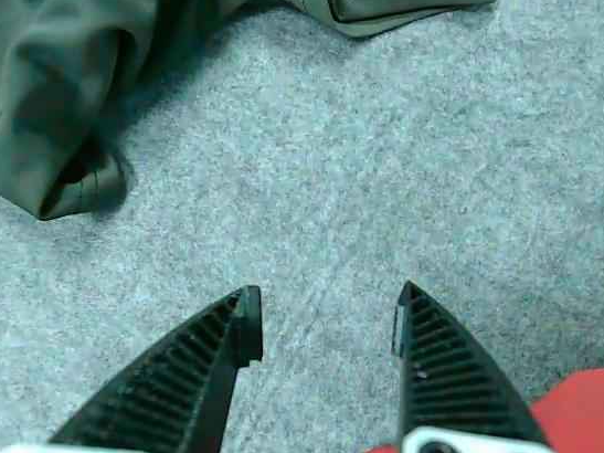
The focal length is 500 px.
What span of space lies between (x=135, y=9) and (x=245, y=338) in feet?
0.468

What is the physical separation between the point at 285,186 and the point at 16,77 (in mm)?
116

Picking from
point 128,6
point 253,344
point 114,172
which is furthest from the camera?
point 114,172

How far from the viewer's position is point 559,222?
0.717ft

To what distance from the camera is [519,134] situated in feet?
0.739

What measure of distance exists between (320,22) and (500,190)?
0.113 m

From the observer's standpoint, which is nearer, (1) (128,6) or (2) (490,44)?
(1) (128,6)

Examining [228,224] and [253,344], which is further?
[228,224]

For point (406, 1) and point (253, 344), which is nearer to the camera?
point (253, 344)

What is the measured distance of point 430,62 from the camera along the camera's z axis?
0.233 metres

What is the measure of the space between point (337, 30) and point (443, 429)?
0.653 feet

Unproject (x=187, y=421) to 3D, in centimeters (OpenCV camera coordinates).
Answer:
(-2.0, 3.3, 8.6)

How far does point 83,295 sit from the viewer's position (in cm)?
22.9

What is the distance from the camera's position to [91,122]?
21.6 cm

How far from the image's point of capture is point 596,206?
219 millimetres

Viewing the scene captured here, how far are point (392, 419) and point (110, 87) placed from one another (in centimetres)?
18.8

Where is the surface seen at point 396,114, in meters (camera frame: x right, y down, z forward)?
(0.043, -0.051, 0.230)

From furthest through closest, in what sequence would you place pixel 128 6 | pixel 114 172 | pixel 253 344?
pixel 114 172
pixel 128 6
pixel 253 344

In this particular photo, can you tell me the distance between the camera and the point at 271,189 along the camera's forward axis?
9.02 inches

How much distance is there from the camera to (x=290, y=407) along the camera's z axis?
21.4 centimetres

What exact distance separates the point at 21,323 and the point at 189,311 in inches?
3.16

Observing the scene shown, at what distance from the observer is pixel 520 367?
0.689 ft

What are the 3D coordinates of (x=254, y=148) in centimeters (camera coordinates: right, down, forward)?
(-2.2, -3.6, 23.3)
